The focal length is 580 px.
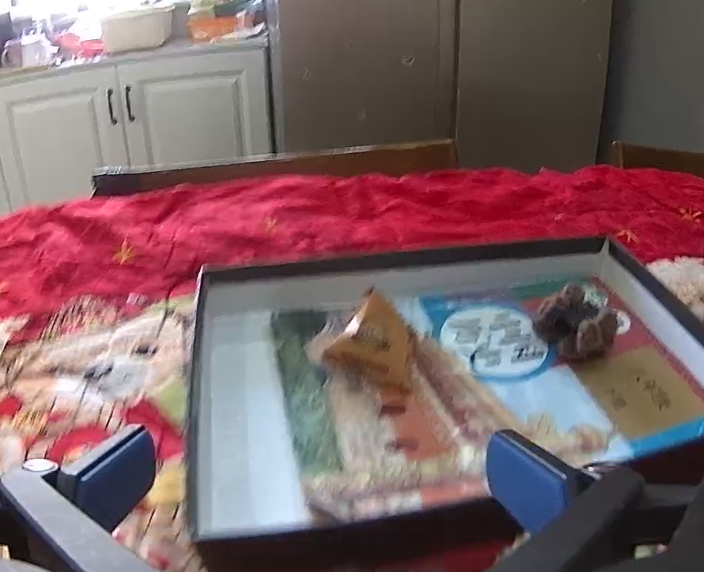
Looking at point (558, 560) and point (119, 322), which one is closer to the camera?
point (558, 560)

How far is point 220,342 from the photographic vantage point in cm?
36.6

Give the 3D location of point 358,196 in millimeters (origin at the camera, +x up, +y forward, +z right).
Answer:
(88, 561, 7)

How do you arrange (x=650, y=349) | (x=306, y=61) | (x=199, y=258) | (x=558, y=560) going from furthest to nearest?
(x=306, y=61)
(x=199, y=258)
(x=650, y=349)
(x=558, y=560)

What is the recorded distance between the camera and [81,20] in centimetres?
166.8

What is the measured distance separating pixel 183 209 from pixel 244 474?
0.344 meters

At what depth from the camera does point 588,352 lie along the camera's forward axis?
0.342 m

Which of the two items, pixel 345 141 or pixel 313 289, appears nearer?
pixel 313 289

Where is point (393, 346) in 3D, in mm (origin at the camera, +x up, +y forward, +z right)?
(-33, 319, 24)

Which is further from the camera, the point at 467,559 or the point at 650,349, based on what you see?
the point at 650,349

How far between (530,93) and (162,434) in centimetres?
139.5

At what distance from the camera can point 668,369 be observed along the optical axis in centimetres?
33.6

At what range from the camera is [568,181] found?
0.619m

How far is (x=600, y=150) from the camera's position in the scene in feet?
5.258

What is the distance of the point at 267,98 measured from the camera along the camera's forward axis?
165.9cm

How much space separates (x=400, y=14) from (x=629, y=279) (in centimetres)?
108.5

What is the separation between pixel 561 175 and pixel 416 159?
0.581ft

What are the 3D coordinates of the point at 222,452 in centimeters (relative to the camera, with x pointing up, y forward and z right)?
(-8.8, 28.9, -6.8)

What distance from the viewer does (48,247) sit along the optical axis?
1.553 feet

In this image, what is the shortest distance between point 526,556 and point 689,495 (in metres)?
0.041

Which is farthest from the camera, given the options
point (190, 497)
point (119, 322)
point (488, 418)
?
point (119, 322)

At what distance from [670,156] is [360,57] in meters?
0.796

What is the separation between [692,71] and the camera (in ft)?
3.871
